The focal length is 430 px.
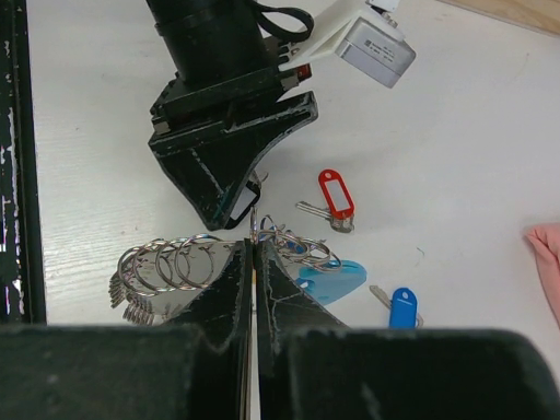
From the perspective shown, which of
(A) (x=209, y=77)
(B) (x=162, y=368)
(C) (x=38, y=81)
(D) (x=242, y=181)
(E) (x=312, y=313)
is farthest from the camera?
(C) (x=38, y=81)

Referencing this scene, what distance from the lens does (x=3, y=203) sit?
1.007 ft

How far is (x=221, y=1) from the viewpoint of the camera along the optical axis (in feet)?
0.711

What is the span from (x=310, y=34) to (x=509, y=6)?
1.301ft

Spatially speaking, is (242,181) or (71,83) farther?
(71,83)

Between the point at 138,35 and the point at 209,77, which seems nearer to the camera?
the point at 209,77

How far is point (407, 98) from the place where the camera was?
446 millimetres

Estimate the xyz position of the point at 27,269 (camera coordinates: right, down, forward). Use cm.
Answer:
(-18.0, 4.3, 29.6)

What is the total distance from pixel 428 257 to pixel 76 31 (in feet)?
1.242

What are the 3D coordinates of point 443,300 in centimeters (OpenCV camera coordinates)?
(14.0, 7.7, 37.2)

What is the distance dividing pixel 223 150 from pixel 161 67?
181 millimetres

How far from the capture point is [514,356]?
3.4 centimetres

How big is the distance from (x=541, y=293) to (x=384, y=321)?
6.41 inches

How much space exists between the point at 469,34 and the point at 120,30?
0.395m

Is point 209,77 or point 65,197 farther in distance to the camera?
point 65,197

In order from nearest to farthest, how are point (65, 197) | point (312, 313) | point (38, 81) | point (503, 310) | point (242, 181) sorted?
1. point (312, 313)
2. point (242, 181)
3. point (65, 197)
4. point (38, 81)
5. point (503, 310)

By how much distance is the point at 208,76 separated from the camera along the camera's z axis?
9.30 inches

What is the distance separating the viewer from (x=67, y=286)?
0.300 meters

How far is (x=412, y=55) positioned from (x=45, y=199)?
277 mm

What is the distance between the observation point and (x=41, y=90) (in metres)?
0.349

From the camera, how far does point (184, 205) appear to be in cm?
34.4

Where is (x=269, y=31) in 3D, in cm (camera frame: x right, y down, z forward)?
(-0.6, -11.0, 25.9)

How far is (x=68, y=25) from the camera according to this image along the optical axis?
37.7 centimetres
